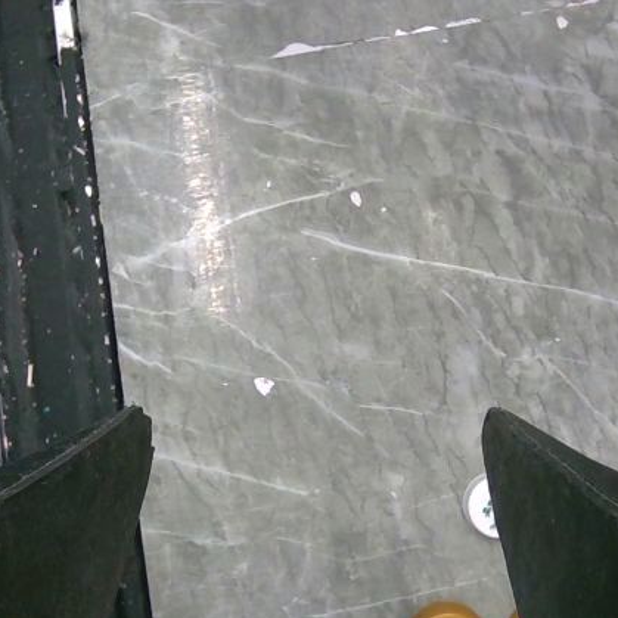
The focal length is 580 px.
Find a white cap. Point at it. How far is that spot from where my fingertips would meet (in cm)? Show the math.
Where the fingertips would meet: at (314, 423), depth: about 14.9 cm
White cap: at (477, 500), depth: about 27.4 cm
Forward = object depth - fingertip depth = 27.4 - 14.9 = 12.5 cm
Right of the fingertips: about 7.3 cm
Down from the fingertips: about 5.2 cm
Straight-line distance = sqrt(forward^2 + right^2 + down^2) = sqrt(12.5^2 + 7.3^2 + 5.2^2) = 15.4 cm
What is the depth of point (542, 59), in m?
0.299
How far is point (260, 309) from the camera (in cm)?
29.5
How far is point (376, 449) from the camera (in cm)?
28.7
